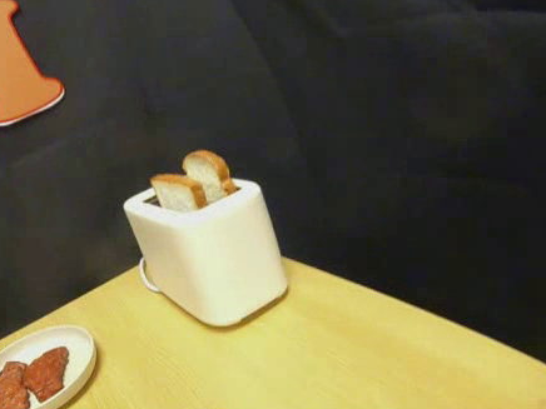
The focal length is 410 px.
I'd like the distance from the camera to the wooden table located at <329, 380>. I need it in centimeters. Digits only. 35
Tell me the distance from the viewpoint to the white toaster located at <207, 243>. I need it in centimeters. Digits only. 41
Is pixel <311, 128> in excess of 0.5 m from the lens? yes
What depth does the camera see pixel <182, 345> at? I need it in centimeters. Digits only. 45
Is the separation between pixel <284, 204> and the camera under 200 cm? yes
